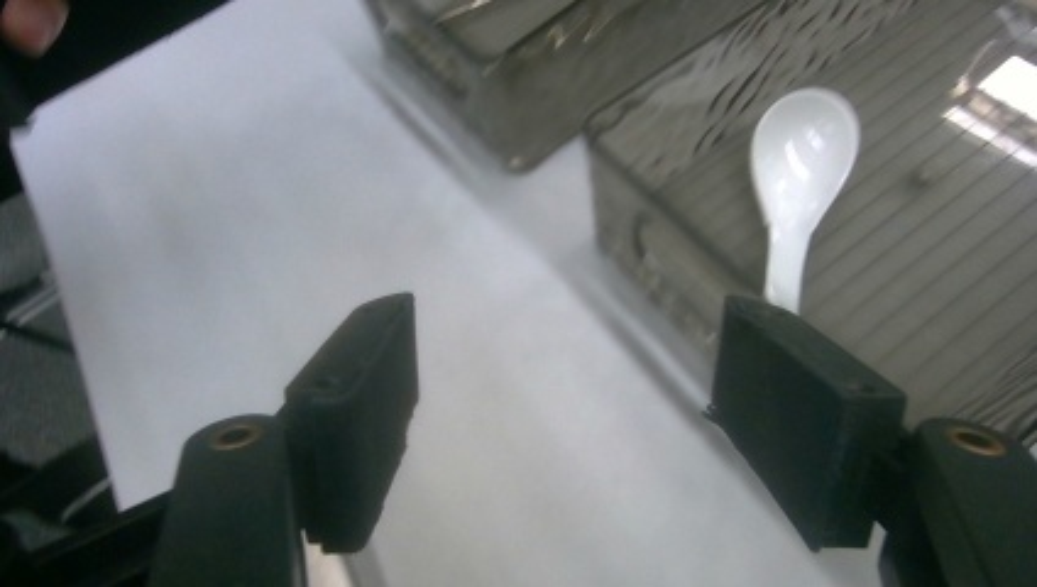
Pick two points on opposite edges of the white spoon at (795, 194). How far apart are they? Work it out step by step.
Physical size ≈ 3.3 cm
Edges: (752, 178), (828, 207)
Size in the image = √((828 − 752)² + (207 − 178)²) = 81 px
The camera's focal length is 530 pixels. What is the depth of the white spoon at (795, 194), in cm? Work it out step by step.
Depth = focal length × physical size ÷ size in the image = 530 × 3.3 ÷ 81 = 21.6 cm
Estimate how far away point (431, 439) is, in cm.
22.9
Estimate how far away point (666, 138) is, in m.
0.23
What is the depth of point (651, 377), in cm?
22.4
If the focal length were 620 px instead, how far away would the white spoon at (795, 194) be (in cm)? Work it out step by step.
Depth = focal length × physical size ÷ size in the image = 620 × 3.3 ÷ 81 = 25.3 cm
